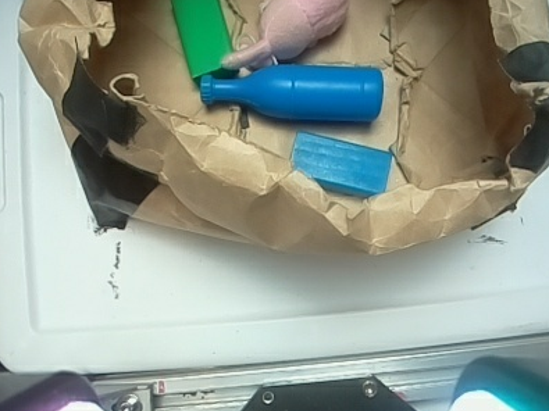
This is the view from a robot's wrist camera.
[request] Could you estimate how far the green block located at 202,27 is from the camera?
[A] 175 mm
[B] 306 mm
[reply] [B] 306 mm
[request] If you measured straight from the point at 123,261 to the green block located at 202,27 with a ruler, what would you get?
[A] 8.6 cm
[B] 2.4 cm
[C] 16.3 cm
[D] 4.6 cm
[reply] [C] 16.3 cm
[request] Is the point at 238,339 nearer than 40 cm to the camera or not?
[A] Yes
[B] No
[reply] [A] Yes
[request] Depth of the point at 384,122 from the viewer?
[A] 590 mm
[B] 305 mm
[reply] [B] 305 mm
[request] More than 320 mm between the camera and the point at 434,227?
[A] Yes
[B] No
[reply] [B] No
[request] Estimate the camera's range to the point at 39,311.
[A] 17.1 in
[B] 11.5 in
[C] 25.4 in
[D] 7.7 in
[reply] [B] 11.5 in
